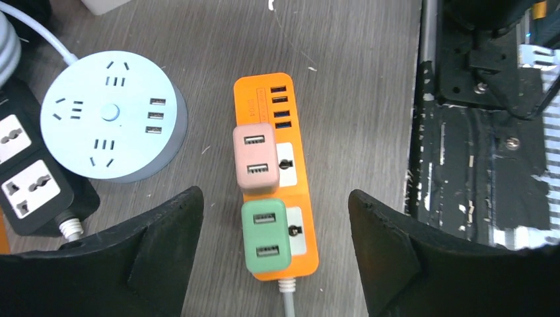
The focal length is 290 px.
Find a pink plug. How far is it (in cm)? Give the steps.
Pixel: (255, 158)
Edges: (252, 123), (259, 191)
Span in the image = √((259 − 252)² + (191 − 123)²) = 68 px
Actual span ≈ 4.1 cm
Distance from the camera = focal length × actual span / span in the image = 290 × 4.1 / 68 = 17.5 cm
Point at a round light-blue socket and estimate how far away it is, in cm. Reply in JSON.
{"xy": [109, 119], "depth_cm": 22.4}
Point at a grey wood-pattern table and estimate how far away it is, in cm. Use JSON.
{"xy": [356, 59], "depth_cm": 27.0}
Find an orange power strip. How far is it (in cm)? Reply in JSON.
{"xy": [274, 99], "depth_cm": 23.1}
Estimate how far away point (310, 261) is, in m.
0.198
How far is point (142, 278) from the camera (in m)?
0.083
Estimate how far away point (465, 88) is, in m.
0.251
